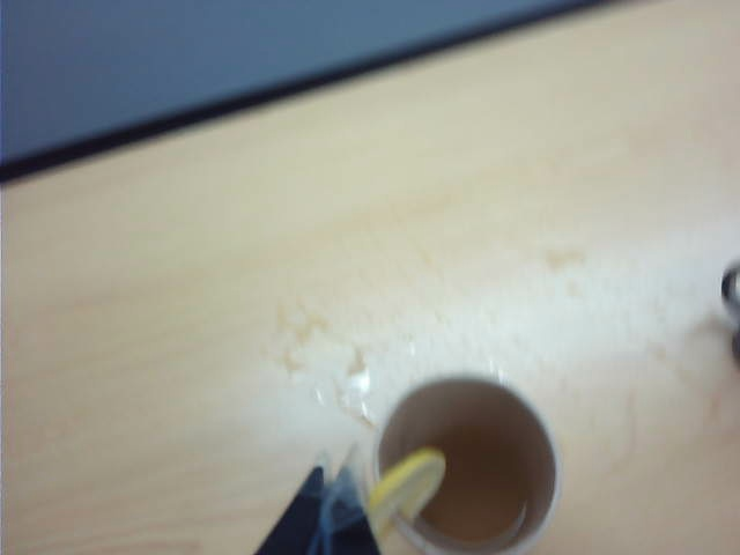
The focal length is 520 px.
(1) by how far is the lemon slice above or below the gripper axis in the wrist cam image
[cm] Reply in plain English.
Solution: The gripper's vertical error to the lemon slice, expressed in its own frame, is 8.4 cm down.
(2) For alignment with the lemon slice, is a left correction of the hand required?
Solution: nope
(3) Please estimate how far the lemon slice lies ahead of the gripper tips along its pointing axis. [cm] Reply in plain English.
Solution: Projected onto the approach axis, the distance from the fingertips to the lemon slice comes to 6.8 cm.
